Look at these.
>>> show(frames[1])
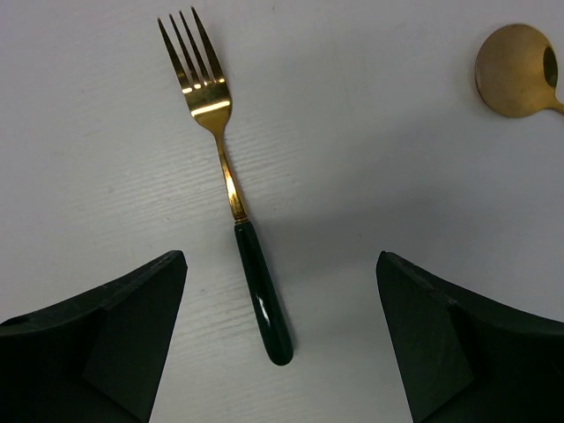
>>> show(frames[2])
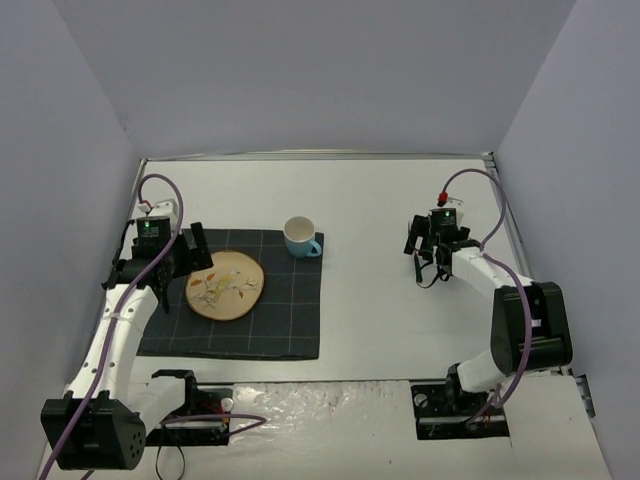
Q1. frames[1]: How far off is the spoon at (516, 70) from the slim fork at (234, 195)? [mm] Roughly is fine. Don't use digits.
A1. one hundred fifty-one millimetres

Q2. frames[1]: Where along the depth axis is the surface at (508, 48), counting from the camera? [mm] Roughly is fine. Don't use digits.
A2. one hundred sixty-three millimetres

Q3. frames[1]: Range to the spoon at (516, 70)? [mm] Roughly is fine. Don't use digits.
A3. one hundred sixty-four millimetres

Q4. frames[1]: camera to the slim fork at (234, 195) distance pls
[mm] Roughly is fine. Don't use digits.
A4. one hundred eighty-six millimetres

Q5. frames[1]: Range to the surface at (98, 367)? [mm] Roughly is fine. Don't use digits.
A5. eighty-one millimetres

